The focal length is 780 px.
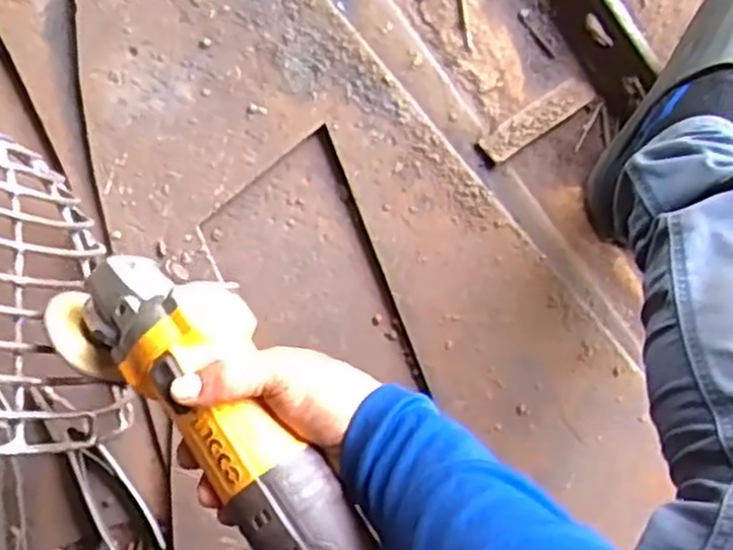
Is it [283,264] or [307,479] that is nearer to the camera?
[307,479]

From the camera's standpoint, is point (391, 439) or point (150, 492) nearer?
point (391, 439)

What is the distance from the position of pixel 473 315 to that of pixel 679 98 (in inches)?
9.09

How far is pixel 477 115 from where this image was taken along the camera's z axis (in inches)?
26.26

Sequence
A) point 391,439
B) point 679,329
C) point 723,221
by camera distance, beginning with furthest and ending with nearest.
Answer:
point 723,221, point 679,329, point 391,439

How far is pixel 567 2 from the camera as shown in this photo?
2.288 ft

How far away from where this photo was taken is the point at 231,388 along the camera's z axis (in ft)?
1.34

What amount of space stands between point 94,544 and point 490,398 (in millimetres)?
339

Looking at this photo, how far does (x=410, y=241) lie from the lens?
632 mm

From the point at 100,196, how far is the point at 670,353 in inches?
17.10

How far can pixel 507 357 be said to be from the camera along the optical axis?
638 millimetres

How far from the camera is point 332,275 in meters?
0.64

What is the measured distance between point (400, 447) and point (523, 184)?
33.1cm

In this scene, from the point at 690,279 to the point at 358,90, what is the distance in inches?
11.83

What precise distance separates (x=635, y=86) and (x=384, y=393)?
0.42m

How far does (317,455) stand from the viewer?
1.390 ft

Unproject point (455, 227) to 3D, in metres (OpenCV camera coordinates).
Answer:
(0.073, -0.039, 0.637)

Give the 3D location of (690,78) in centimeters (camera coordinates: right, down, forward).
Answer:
(25.0, -15.1, 59.9)

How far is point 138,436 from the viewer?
618 millimetres

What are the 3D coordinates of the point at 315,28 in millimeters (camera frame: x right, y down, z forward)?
(-41, -199, 630)

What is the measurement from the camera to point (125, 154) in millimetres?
620

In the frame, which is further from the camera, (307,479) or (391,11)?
(391,11)

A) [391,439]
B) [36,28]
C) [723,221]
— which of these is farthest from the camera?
[36,28]
